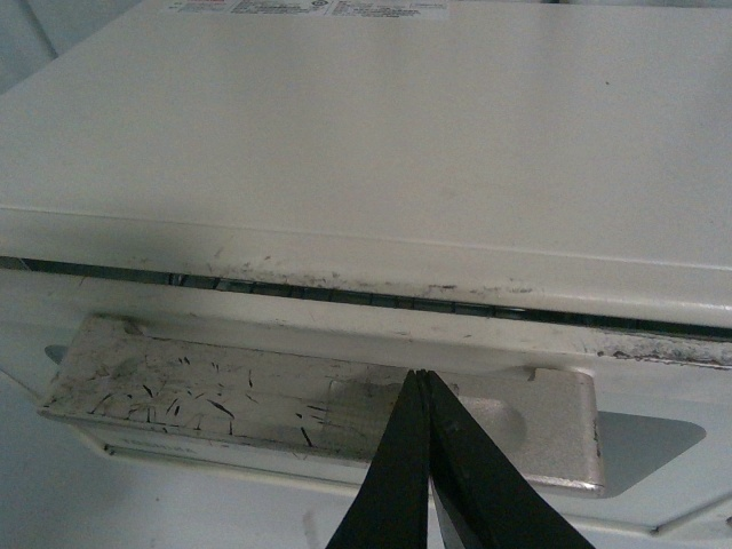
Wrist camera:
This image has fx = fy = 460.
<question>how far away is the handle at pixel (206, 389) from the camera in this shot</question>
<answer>4.2 in</answer>
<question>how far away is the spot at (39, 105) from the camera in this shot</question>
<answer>6.3 in</answer>
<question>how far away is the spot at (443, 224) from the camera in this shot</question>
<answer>4.4 in</answer>
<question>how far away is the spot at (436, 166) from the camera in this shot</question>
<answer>5.1 in</answer>
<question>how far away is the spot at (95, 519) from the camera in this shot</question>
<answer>9.8 in</answer>
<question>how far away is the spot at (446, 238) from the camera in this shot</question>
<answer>4.3 in</answer>
